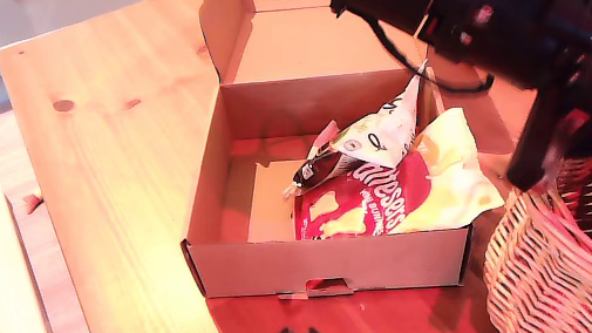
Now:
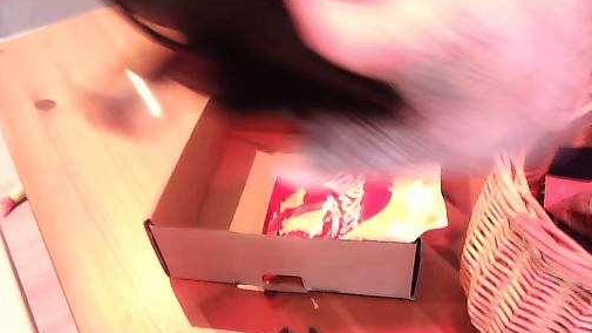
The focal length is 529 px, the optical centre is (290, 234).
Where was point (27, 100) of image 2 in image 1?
[46, 100]
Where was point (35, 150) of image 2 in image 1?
[53, 151]
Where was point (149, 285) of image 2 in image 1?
[162, 289]
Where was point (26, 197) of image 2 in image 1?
[43, 199]
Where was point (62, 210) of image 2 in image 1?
[78, 212]
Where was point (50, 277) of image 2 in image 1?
[65, 279]
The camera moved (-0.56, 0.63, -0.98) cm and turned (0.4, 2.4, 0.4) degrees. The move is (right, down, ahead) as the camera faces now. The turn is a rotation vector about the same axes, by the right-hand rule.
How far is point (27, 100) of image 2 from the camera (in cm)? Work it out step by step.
Same point in image 1: (46, 100)
Lens distortion: small
Without the rotation = (46, 100) rotated by (-0.4, -2.4, -0.4) degrees = (18, 103)
Parallax in x = 18 - 27 = -9 px, too small to triangulate
Depth by eye ≈ 64.0 cm
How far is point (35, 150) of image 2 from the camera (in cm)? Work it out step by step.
Same point in image 1: (53, 151)
Lens distortion: small
Without the rotation = (53, 151) rotated by (-0.4, -2.4, -0.4) degrees = (26, 155)
Parallax in x = 26 - 35 = -9 px, too small to triangulate
Depth by eye ≈ 57.0 cm
